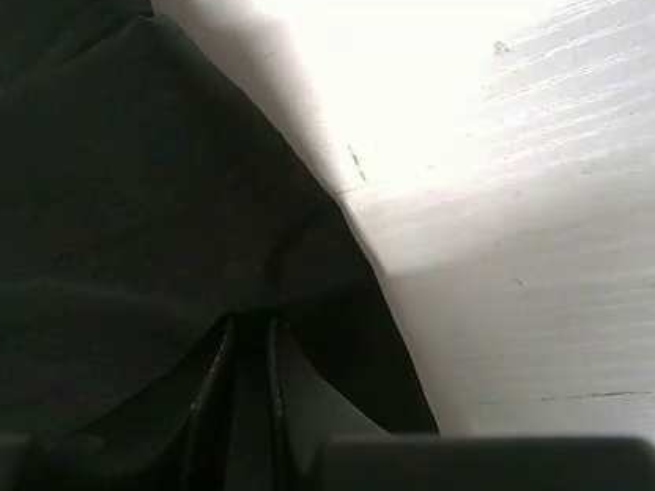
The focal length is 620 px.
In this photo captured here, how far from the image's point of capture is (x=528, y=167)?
0.399 ft

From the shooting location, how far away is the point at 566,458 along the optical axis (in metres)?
0.034

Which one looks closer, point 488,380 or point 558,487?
point 558,487

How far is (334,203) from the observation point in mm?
142

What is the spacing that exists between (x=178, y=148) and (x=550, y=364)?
98mm

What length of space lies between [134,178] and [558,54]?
0.095 m

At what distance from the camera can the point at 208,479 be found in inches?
3.80

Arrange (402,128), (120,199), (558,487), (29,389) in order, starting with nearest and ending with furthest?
(558,487) < (402,128) < (120,199) < (29,389)

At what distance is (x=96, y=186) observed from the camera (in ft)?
0.489

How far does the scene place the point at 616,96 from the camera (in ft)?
0.361

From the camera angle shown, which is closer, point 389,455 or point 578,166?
point 389,455

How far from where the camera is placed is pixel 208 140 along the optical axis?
0.140 metres

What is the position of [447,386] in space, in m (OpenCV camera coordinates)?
(0.030, 0.035, 0.155)

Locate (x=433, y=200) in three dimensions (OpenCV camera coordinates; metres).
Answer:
(0.022, -0.009, 0.132)

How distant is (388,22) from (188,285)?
7.8 cm

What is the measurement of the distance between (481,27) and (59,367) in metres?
0.142

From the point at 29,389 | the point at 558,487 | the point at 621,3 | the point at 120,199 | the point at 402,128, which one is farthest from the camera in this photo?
the point at 29,389

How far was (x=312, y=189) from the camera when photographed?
142 millimetres

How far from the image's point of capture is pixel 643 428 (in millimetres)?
140

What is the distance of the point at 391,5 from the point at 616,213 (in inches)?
2.25

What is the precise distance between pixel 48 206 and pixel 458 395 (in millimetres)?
115

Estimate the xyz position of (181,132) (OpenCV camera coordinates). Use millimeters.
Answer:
(-34, -26, 140)

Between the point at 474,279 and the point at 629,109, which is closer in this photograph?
the point at 629,109
